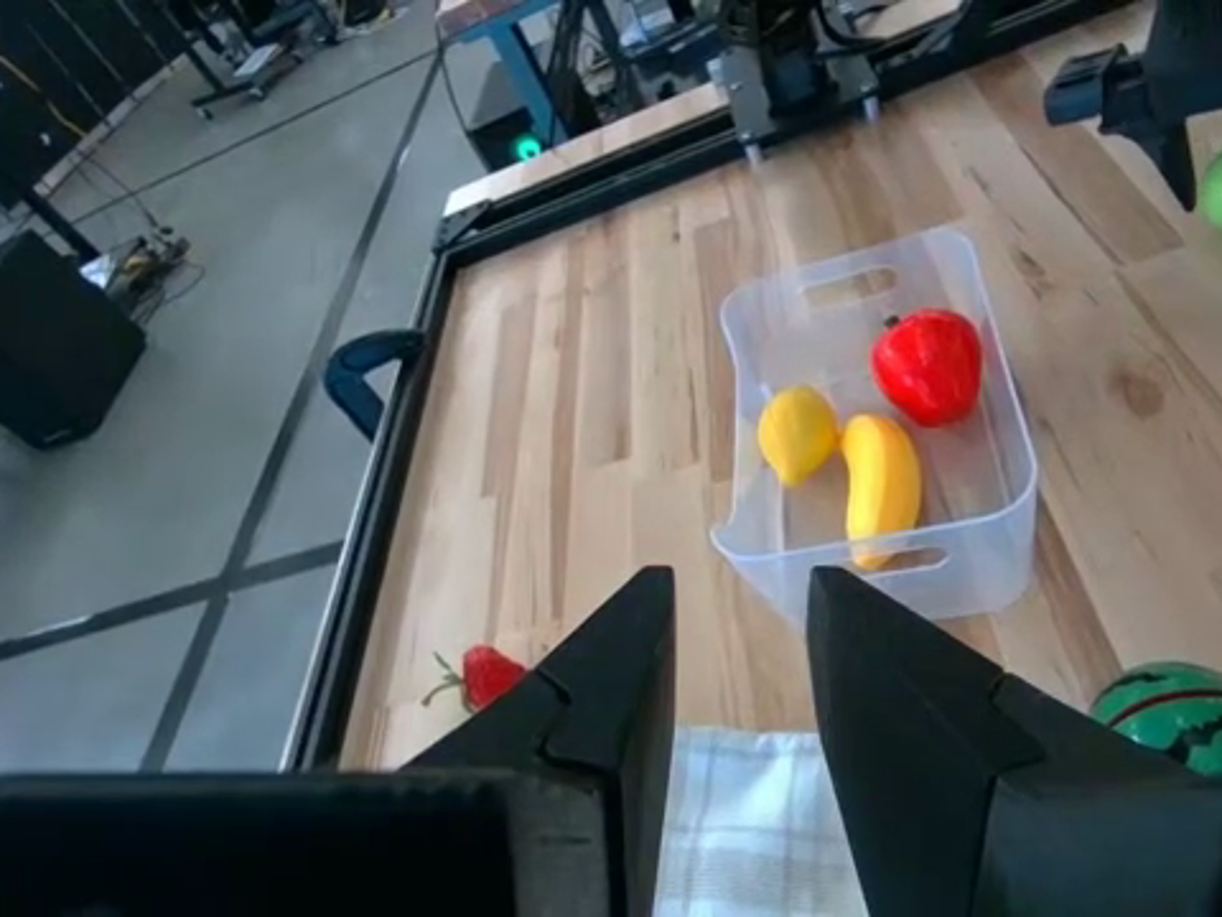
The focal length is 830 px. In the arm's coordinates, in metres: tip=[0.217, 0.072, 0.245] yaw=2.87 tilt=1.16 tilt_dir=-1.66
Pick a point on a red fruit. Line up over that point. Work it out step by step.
Red fruit: at (930, 365)
Going straight down, the gripper lands: below the picture
Error right in the picture ≈ 0.042 m
Error up in the picture ≈ 0.279 m
Picture right, in the arm's axes = (cos(yaw), sin(yaw)) = (cos(2.87), sin(2.87)) = (-0.963, 0.268)
Picture up, in the arm's axes = (-sin(yaw), cos(yaw)) = (-0.268, -0.963)
Move = error right × picture right + error up × picture up = 0.042 × (-0.963, 0.268) + 0.279 × (-0.268, -0.963) = (-0.115, -0.257) m
Target = tip + move = (0.217, 0.072) + (-0.115, -0.257) = (0.102, -0.185) m
Distance to move = √((-0.115)² + (-0.257)²) = 0.282 m
Lined up before moving (within 0.02 m)? 0.282 ≥ 0.02, so no
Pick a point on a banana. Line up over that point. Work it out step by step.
Banana: at (882, 485)
Going straight down, the gripper lands: below the picture
Error right in the picture ≈ 0.002 m
Error up in the picture ≈ 0.225 m
Picture right, in the arm's axes = (cos(yaw), sin(yaw)) = (cos(2.87), sin(2.87)) = (-0.963, 0.268)
Picture up, in the arm's axes = (-sin(yaw), cos(yaw)) = (-0.268, -0.963)
Move = error right × picture right + error up × picture up = 0.002 × (-0.963, 0.268) + 0.225 × (-0.268, -0.963) = (-0.062, -0.216) m
Target = tip + move = (0.217, 0.072) + (-0.062, -0.216) = (0.155, -0.144) m
Distance to move = √((-0.062)² + (-0.216)²) = 0.225 m
Lined up before moving (within 0.02 m)? 0.225 ≥ 0.02, so no
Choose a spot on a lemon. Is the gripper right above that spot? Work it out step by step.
Lemon: at (798, 431)
Going straight down, the gripper lands: below the picture
Error right in the picture ≈ -0.037 m
Error up in the picture ≈ 0.278 m
Picture right, in the arm's axes = (cos(yaw), sin(yaw)) = (cos(2.87), sin(2.87)) = (-0.963, 0.268)
Picture up, in the arm's axes = (-sin(yaw), cos(yaw)) = (-0.268, -0.963)
Move = error right × picture right + error up × picture up = -0.037 × (-0.963, 0.268) + 0.278 × (-0.268, -0.963) = (-0.039, -0.278) m
Target = tip + move = (0.217, 0.072) + (-0.039, -0.278) = (0.178, -0.206) m
Distance to move = √((-0.039)² + (-0.278)²) = 0.281 m
Lined up (within 0.02 m)? 0.281 ≥ 0.02, so no
